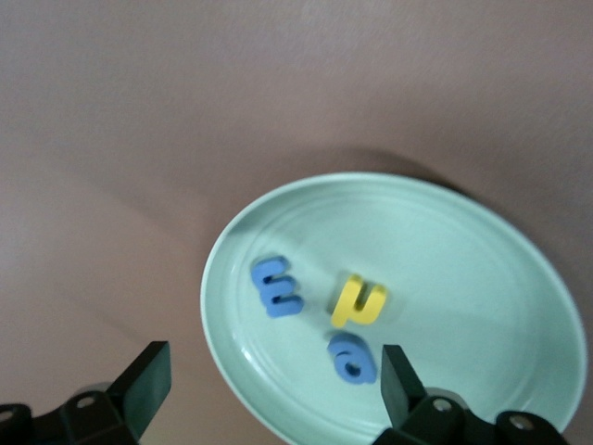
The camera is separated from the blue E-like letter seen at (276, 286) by 0.22 meters.
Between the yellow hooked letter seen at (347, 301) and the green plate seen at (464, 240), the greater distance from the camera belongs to the yellow hooked letter.
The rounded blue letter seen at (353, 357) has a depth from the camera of 0.22 meters.
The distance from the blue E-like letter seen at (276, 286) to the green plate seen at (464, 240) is 0.11 meters.
